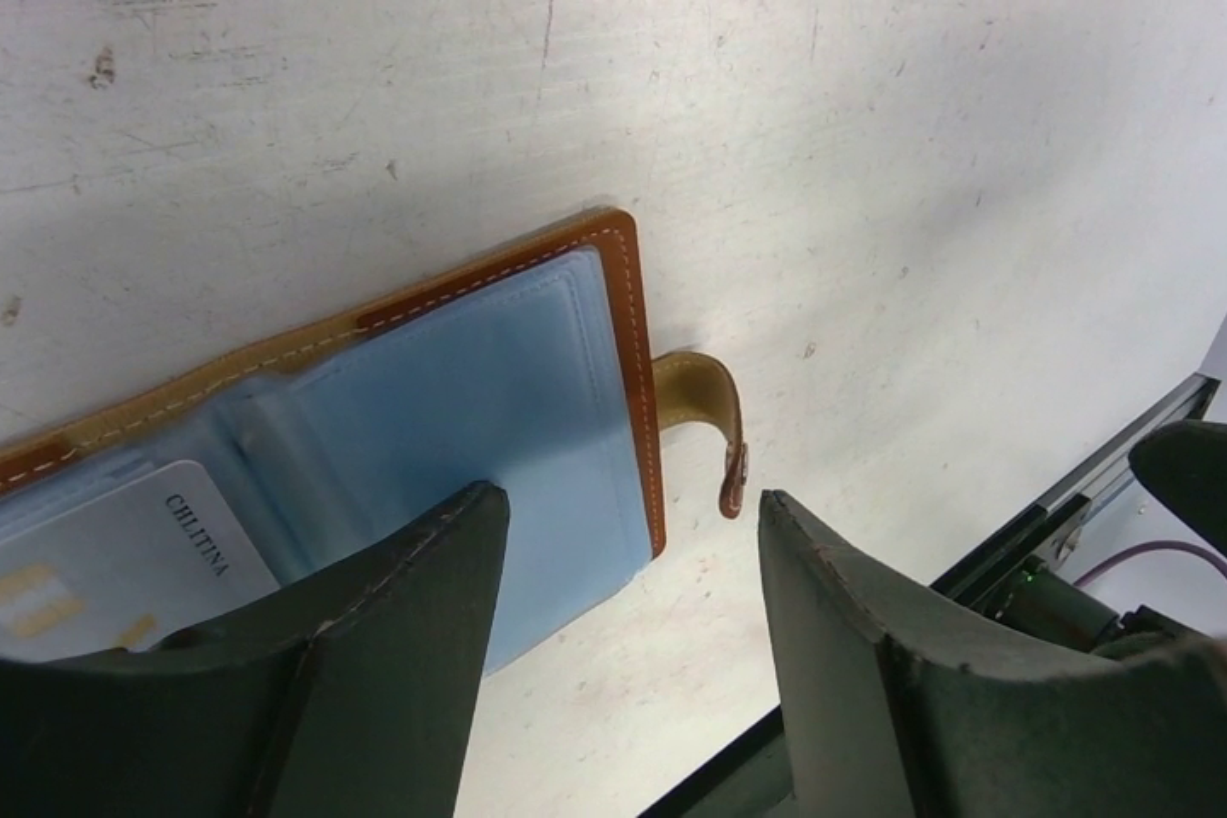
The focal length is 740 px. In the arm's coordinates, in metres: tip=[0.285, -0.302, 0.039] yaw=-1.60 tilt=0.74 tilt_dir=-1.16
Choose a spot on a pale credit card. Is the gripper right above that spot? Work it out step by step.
Pale credit card: at (144, 563)
Going straight down, the gripper lands at: (576, 458)
Offset right in the image ≈ -0.078 m
Offset up in the image ≈ 0.016 m, after correcting for the viewing angle (in raw pixels, the point is below the landing spot)
Image right, in the arm's axes = (cos(yaw), sin(yaw)) = (cos(-1.60), sin(-1.60)) = (-0.029, -1.000)
Image up, in the arm's axes = (-sin(yaw), cos(yaw)) = (1.000, -0.029)
Move = offset right · image right + offset up · image up = -0.078 · (-0.029, -1.000) + 0.016 · (1.000, -0.029) = (0.018, 0.078) m
New position = tip + move = (0.285, -0.302) + (0.018, 0.078) = (0.303, -0.224) m
Length of the move = √(0.018² + 0.078²) = 0.080 m
Lined up (within 0.02 m)? 0.080 ≥ 0.02, so no
